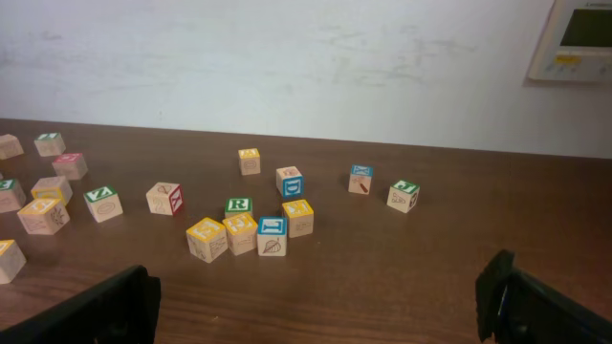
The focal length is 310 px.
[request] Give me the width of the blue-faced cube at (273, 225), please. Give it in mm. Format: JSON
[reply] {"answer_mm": 30}
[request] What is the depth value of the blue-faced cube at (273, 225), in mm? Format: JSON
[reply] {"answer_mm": 341}
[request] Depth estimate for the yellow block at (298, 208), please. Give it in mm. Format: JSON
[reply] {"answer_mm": 370}
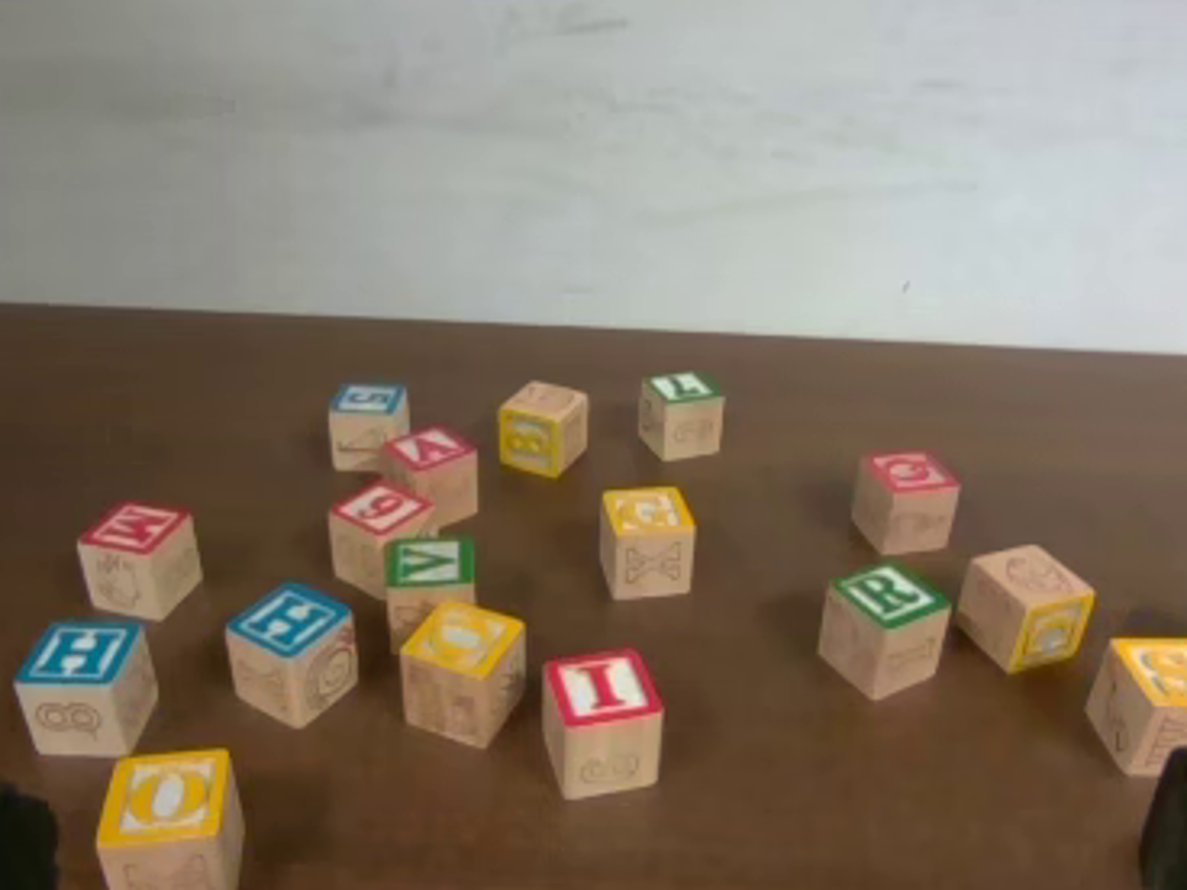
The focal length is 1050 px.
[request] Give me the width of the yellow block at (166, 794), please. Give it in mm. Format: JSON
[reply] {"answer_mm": 31}
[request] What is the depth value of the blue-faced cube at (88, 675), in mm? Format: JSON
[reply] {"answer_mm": 316}
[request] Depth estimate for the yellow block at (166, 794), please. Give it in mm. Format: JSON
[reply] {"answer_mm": 277}
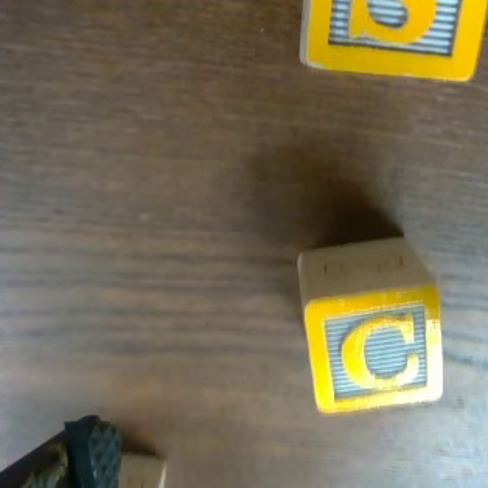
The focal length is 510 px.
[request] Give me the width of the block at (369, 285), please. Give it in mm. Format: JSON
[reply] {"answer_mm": 29}
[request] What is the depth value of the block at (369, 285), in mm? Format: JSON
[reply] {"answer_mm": 111}
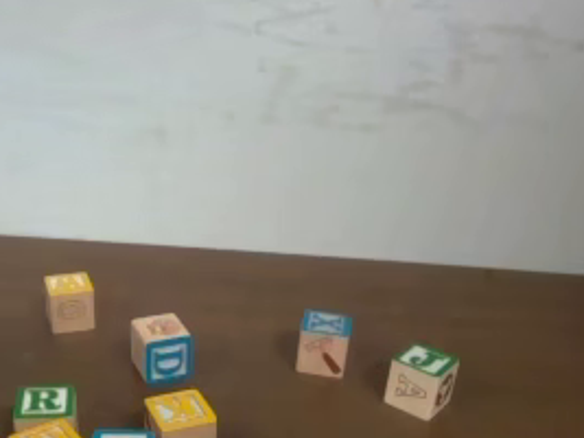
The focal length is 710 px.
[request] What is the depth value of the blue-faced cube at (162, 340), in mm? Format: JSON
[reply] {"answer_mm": 437}
